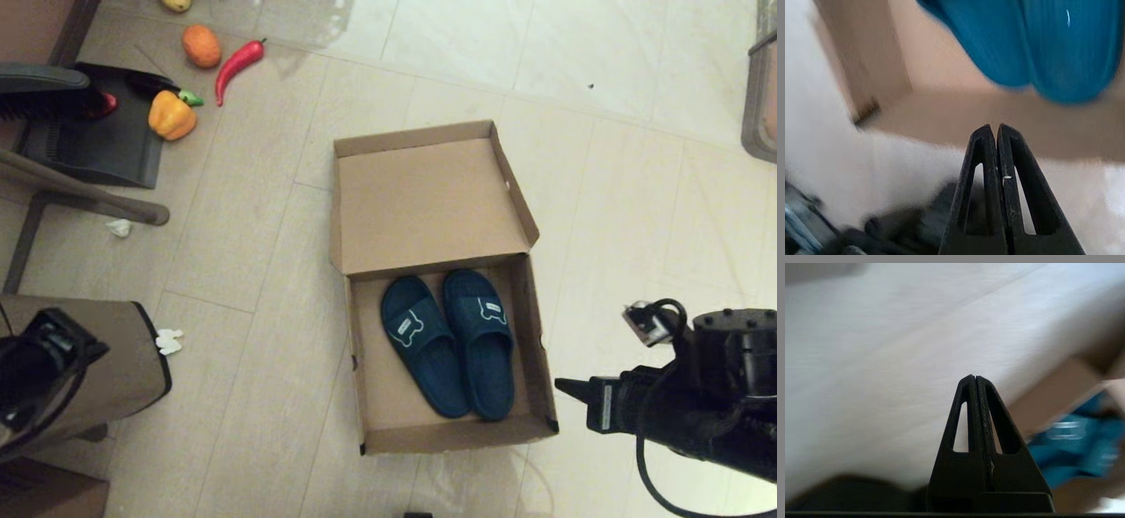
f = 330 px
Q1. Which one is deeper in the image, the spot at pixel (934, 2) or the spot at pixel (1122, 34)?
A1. The spot at pixel (934, 2).

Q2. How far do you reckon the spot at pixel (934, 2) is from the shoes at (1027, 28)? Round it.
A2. 11cm.

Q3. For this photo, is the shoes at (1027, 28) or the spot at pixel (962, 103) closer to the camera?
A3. The shoes at (1027, 28).

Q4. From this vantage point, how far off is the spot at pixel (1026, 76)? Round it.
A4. 37cm.

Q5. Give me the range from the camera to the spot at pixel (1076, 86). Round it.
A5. 35cm.

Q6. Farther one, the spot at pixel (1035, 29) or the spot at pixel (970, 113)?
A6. The spot at pixel (970, 113).

